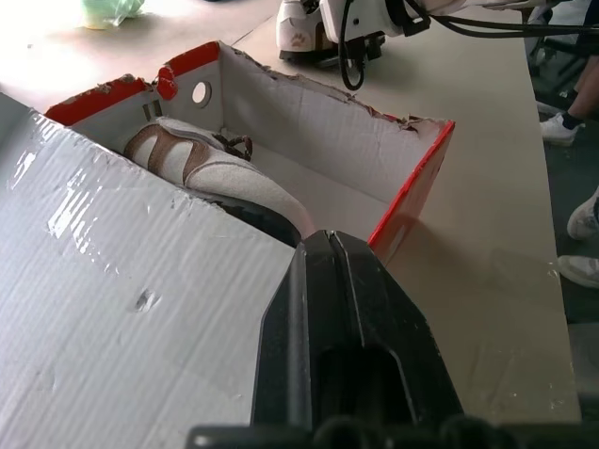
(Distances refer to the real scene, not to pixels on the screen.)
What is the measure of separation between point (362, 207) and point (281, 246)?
6.17 inches

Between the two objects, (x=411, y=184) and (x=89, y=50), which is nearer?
(x=411, y=184)

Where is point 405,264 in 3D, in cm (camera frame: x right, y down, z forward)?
(7.0, 2.7, 24.7)

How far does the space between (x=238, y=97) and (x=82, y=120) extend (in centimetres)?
12.3

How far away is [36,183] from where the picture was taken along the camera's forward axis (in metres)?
0.17

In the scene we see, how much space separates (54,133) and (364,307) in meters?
0.18

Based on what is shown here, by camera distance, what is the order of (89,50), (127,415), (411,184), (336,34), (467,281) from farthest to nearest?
(89,50)
(336,34)
(467,281)
(411,184)
(127,415)

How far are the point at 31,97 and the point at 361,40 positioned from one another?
323 millimetres

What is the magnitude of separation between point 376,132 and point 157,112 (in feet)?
0.50

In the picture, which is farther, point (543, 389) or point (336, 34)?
point (336, 34)

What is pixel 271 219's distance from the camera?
0.600 feet

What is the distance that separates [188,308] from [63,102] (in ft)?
0.52

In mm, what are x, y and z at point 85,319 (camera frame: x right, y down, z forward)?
(-77, 34, 133)

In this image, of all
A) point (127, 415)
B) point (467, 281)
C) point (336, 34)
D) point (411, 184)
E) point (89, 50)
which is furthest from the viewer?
point (89, 50)

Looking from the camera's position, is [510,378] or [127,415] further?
[510,378]

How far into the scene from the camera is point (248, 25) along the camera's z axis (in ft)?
1.72

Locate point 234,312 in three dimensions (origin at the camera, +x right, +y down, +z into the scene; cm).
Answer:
(-2.1, 2.9, 12.3)

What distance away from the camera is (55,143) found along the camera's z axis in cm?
17.3

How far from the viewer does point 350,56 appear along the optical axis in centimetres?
34.6

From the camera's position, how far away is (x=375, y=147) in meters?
0.26

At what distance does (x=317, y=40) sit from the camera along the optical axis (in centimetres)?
41.8

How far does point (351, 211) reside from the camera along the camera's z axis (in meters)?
0.27

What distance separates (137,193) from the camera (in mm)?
150
